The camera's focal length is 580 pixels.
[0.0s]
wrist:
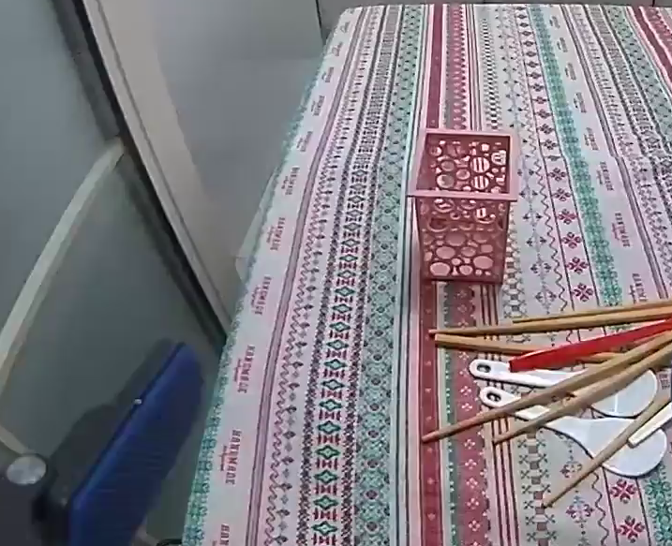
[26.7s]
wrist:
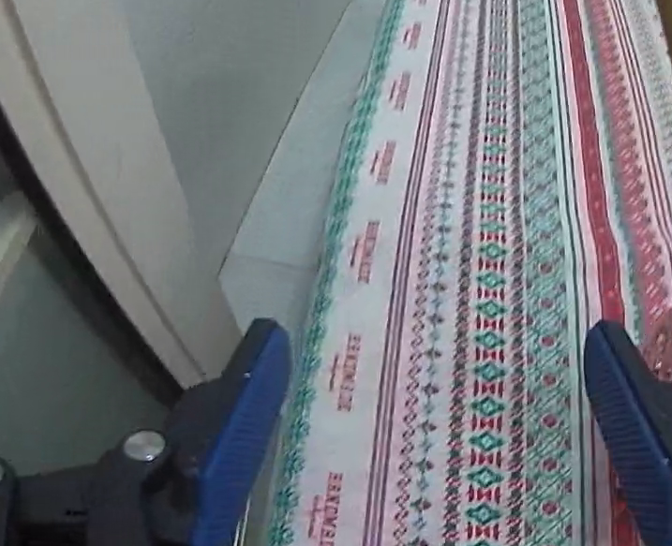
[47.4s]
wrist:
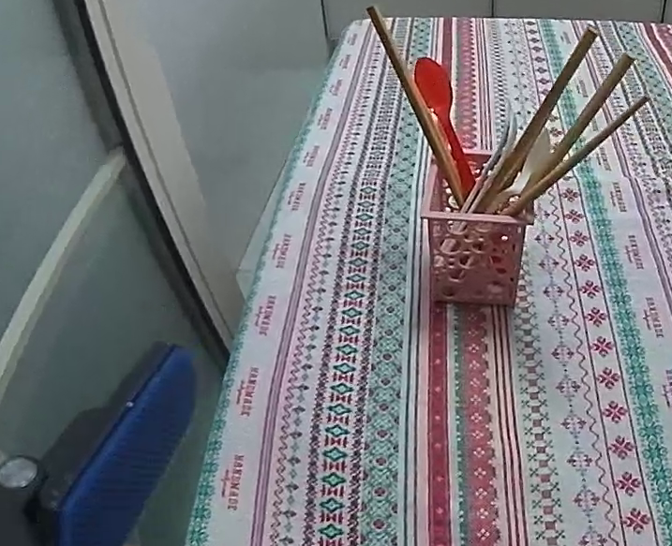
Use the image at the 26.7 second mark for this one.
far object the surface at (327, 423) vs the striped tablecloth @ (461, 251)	The striped tablecloth @ (461, 251)
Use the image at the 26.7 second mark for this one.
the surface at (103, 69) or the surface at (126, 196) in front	The surface at (103, 69)
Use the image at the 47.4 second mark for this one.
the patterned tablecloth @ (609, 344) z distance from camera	0.38 m
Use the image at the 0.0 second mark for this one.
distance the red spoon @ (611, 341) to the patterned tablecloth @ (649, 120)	0.30 m
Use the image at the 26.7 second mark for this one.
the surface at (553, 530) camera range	0.22 m
